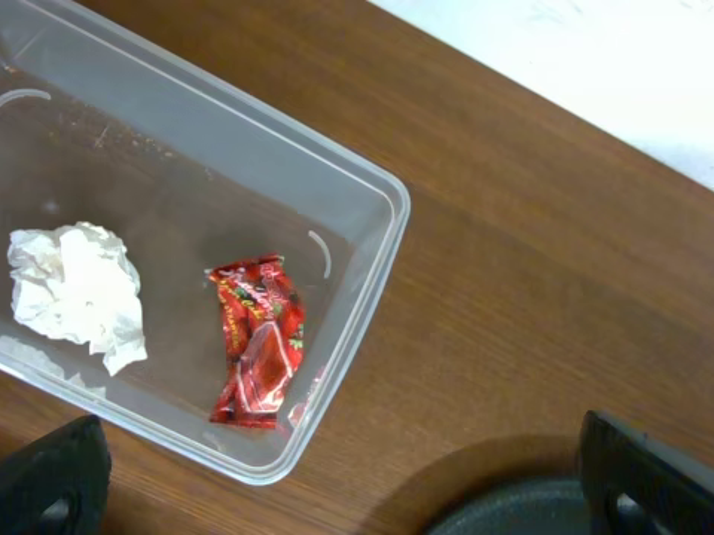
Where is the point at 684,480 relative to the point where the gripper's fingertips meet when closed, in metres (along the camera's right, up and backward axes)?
(0.050, 0.003, 0.026)

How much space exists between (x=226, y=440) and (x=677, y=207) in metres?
0.451

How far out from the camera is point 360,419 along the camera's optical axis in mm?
346

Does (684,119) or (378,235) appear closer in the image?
(378,235)

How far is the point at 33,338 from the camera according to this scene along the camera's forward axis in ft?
1.002

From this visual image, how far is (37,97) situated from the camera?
1.147ft

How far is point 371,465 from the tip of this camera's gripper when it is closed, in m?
0.267

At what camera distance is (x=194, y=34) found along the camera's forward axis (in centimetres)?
39.7

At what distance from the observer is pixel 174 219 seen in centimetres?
35.1

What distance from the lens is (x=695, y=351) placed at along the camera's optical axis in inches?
16.78

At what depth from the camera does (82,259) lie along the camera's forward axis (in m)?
0.279

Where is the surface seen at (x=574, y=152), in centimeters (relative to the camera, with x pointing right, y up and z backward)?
(20.2, 10.7, -45.1)

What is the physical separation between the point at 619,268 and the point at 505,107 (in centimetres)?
17.7

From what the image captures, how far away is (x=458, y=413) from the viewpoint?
1.193 ft

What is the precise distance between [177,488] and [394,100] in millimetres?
345

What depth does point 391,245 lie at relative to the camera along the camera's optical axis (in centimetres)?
27.8

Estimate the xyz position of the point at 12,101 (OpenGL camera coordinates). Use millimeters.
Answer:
(-252, 121, -345)

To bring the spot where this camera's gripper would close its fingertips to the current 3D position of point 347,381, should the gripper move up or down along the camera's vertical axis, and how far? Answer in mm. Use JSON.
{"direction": "down", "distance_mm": 49}

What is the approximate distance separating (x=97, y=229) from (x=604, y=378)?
1.294 feet

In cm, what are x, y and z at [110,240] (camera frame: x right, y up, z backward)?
(-14.9, 1.7, -28.7)

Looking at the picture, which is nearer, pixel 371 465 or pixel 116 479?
pixel 116 479

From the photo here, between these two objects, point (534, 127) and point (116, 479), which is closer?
point (116, 479)

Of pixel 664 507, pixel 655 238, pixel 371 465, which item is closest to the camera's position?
pixel 664 507

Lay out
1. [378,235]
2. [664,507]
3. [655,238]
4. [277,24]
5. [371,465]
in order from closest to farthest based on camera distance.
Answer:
[664,507] < [378,235] < [371,465] < [277,24] < [655,238]

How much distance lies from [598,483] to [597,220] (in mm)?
398

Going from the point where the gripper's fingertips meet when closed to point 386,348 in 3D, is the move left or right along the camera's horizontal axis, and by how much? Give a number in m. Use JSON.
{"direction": "right", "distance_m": 0.024}

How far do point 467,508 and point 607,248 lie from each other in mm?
254
